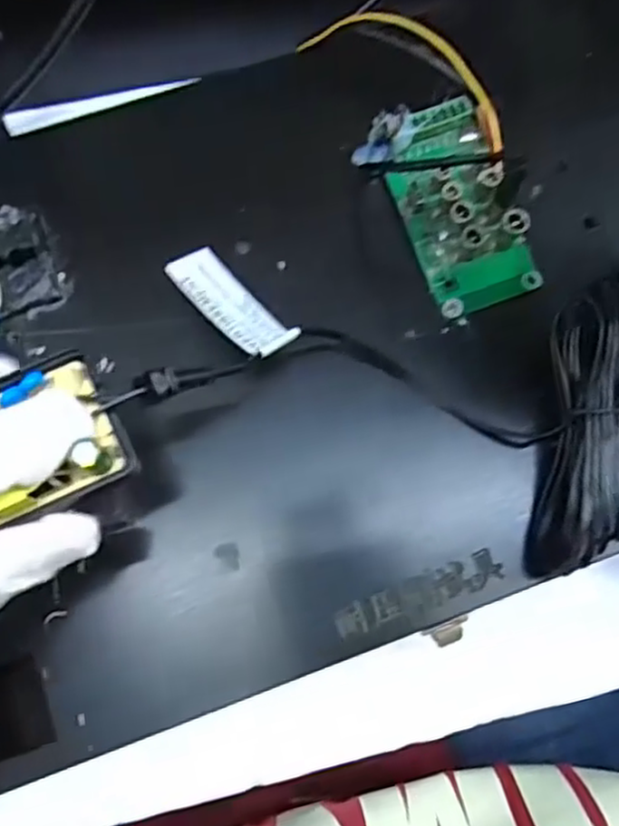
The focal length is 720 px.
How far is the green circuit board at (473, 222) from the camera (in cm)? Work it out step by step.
Opposite edges: (419, 110), (500, 303)
Physical span ≈ 7.8 cm
Span in pixels = √((500 - 419)² + (303 - 110)²) = 209 px
Distance = focal length × physical span / span in pixels = 720 × 7.8 / 209 = 26.9 cm
